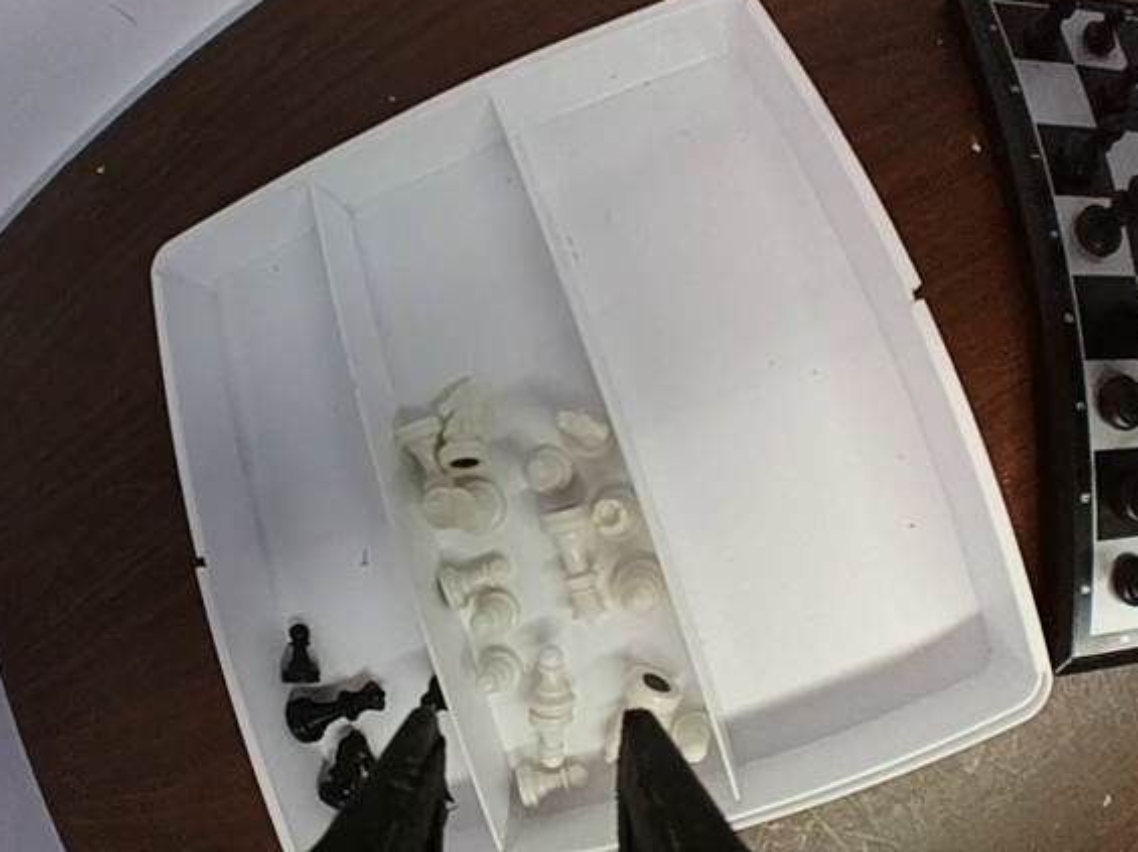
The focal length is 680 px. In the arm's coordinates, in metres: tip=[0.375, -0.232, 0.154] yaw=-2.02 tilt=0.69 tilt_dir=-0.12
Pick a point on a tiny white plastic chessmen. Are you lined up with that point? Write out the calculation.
Tiny white plastic chessmen: at (550, 470)
Going straight down, the gripper lands at: (635, 627)
Error right in the picture ≈ -0.029 m
Error up in the picture ≈ 0.055 m
Picture right, in the arm's axes = (cos(yaw), sin(yaw)) = (cos(-2.02), sin(-2.02)) = (-0.434, -0.901)
Picture up, in the arm's axes = (-sin(yaw), cos(yaw)) = (0.901, -0.434)
Move = error right × picture right + error up × picture up = -0.029 × (-0.434, -0.901) + 0.055 × (0.901, -0.434) = (0.062, 0.002) m
Target = tip + move = (0.375, -0.232) + (0.062, 0.002) = (0.437, -0.230) m
Length of the move = √(0.062² + 0.002²) = 0.062 m
Lined up (within 0.02 m)? 0.062 ≥ 0.02, so no
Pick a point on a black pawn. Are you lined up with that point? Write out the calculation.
Black pawn: at (309, 716)
Going straight down, the gripper lands at: (635, 627)
Error right in the picture ≈ -0.123 m
Error up in the picture ≈ -0.042 m
Picture right, in the arm's axes = (cos(yaw), sin(yaw)) = (cos(-2.02), sin(-2.02)) = (-0.434, -0.901)
Picture up, in the arm's axes = (-sin(yaw), cos(yaw)) = (0.901, -0.434)
Move = error right × picture right + error up × picture up = -0.123 × (-0.434, -0.901) + (-0.042) × (0.901, -0.434) = (0.016, 0.129) m
Target = tip + move = (0.375, -0.232) + (0.016, 0.129) = (0.391, -0.103) m
Length of the move = √(0.016² + 0.129²) = 0.130 m
Lined up (within 0.02 m)? 0.130 ≥ 0.02, so no
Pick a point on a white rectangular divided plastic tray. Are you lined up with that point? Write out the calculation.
White rectangular divided plastic tray: at (631, 226)
Going straight down, the gripper lands at: (635, 627)
Error right in the picture ≈ 0.003 m
Error up in the picture ≈ 0.146 m
Picture right, in the arm's axes = (cos(yaw), sin(yaw)) = (cos(-2.02), sin(-2.02)) = (-0.434, -0.901)
Picture up, in the arm's axes = (-sin(yaw), cos(yaw)) = (0.901, -0.434)
Move = error right × picture right + error up × picture up = 0.003 × (-0.434, -0.901) + 0.146 × (0.901, -0.434) = (0.130, -0.066) m
Target = tip + move = (0.375, -0.232) + (0.130, -0.066) = (0.505, -0.298) m
Length of the move = √(0.130² + (-0.066)²) = 0.146 m
Lined up (within 0.02 m)? 0.146 ≥ 0.02, so no
